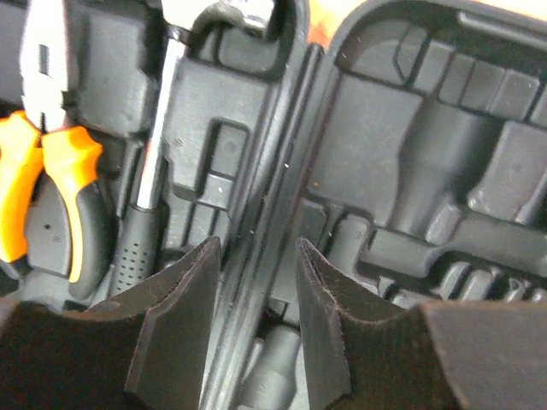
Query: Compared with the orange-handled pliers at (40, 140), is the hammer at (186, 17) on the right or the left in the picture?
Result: right
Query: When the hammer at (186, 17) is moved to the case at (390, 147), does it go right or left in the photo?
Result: right
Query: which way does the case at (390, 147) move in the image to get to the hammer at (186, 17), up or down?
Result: up
